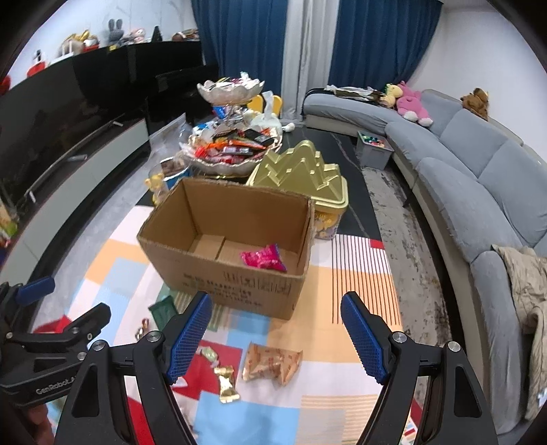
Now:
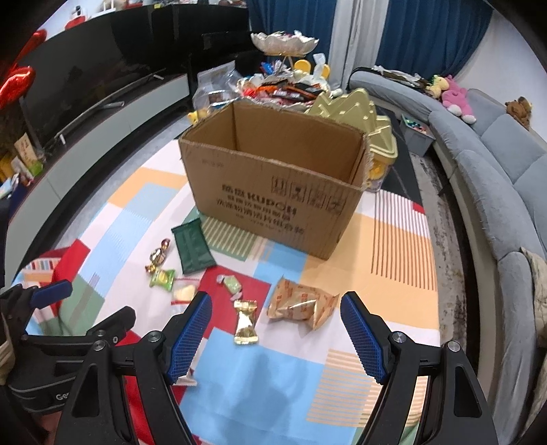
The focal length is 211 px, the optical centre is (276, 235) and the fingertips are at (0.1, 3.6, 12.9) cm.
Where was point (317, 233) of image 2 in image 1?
[274, 305]
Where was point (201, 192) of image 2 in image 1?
[167, 276]
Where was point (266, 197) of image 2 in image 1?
[223, 284]
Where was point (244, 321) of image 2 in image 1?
[225, 384]
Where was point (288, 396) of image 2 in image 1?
[274, 437]
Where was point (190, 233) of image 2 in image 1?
[165, 310]
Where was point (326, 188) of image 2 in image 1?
[271, 279]
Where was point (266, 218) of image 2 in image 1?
[227, 296]
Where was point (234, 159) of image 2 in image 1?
[187, 258]
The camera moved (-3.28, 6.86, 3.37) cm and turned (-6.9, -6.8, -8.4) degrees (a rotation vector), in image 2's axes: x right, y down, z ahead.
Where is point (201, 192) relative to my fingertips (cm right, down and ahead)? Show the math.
In image 1: (167, 276)
Lens distortion: too large to triangulate
Depth by eye: about 29.7 cm
Right of the camera: about -11.2 cm
Down from the camera: about -6.5 cm
Offset = (right, down, depth) - fingertips = (-11.2, -6.5, 29.7) - (0.1, 3.6, 12.9) = (-11.3, -10.1, 16.8) cm
Between the fingers? no
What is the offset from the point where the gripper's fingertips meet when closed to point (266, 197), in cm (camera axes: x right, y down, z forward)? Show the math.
In image 1: (223, 284)
Lens distortion: small
Without the rotation = (223, 284) rotated by (6.9, 6.8, 8.4) degrees = (245, 251)
Shift in y = 251 - 197 = 54 px
Pixels from centre = 251 - 235 = 16 px
Depth = (focal length * move down - pixels from centre * move ahead) / shift = (211 * 6.86 - 16 * 3.37) / 54 = (1447.46 - 53.92) / 54 = 1393.54 / 54 = 25.8 cm
Right of the camera = (x - centre x) * depth / focal length = (266 - 276) * 25.8 / 211 = -1.2 cm
Down from the camera = (y - centre y) * depth / focal length = (197 - 235) * 25.8 / 211 = -4.6 cm
Offset = (right, down, depth) - fingertips = (-1.2, -4.6, 25.8) - (0.1, 3.6, 12.9) = (-1.3, -8.2, 12.9) cm
Between the fingers? no
